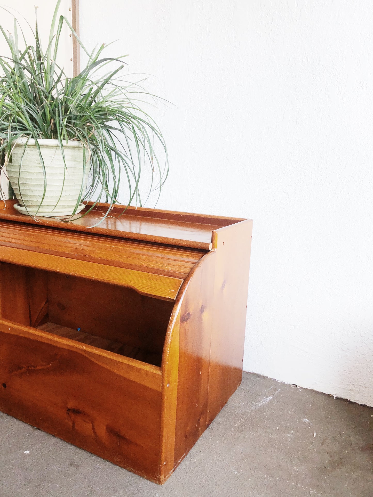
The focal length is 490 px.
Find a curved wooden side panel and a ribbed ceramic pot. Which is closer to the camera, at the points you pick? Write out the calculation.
Curved wooden side panel: at (205, 343), depth ≈ 105.3 cm
Ribbed ceramic pot: at (54, 173), depth ≈ 118.4 cm
Compare the depths: 105.3 < 118.4
Closer: curved wooden side panel
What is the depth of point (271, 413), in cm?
121.2
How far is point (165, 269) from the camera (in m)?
0.968
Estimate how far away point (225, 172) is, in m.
1.339
